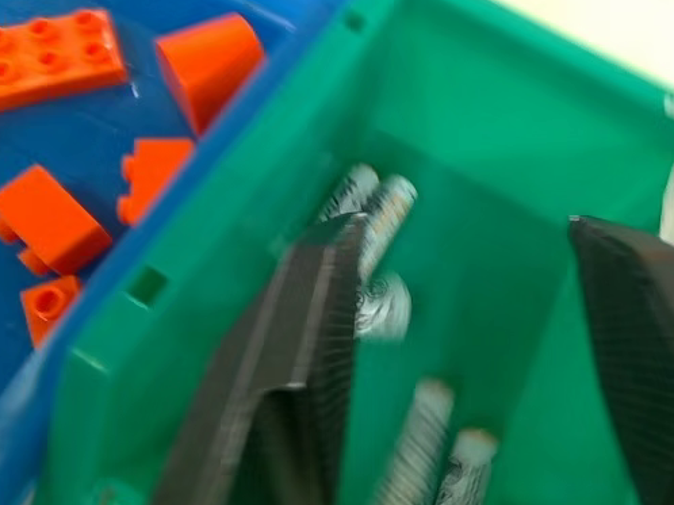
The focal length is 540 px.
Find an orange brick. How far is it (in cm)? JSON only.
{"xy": [43, 58], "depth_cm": 19.4}
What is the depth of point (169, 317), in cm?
10.9
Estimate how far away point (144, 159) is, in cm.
18.2
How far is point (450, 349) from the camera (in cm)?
18.6
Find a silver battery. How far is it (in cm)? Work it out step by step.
Pixel: (458, 498)
Edge pixels: (446, 471), (488, 481)
Span in pixels = sqrt((488 - 446)**2 + (481 - 471)**2) = 43 px
Actual span ~ 1.3 cm
Depth = focal length * actual span / span in pixels = 540 * 1.3 / 43 = 16.3 cm
